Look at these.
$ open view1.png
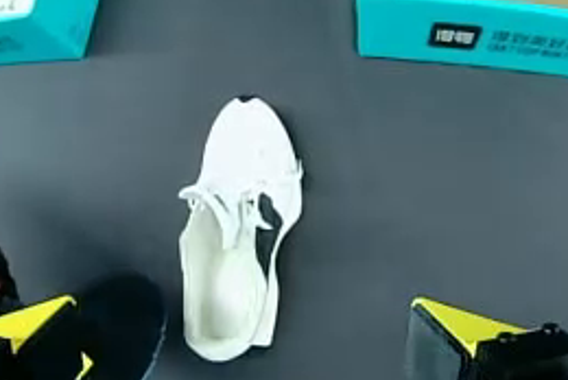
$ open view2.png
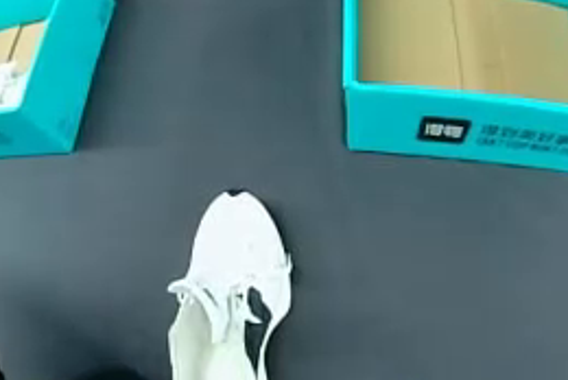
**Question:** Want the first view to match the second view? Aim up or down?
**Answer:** up

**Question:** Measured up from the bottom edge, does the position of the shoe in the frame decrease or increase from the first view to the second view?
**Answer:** decrease

